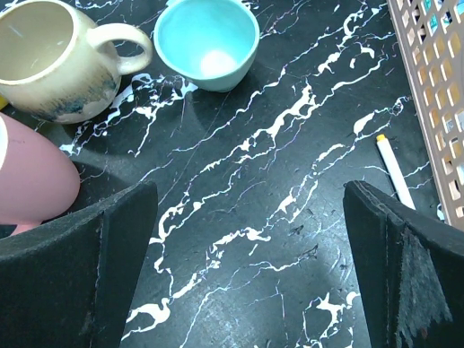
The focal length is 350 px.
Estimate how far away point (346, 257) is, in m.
0.286
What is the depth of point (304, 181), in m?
0.311
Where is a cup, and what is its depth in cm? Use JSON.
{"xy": [45, 38], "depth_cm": 32.5}
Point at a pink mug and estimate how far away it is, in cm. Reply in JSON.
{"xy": [30, 181], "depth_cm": 25.8}
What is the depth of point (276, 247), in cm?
29.5
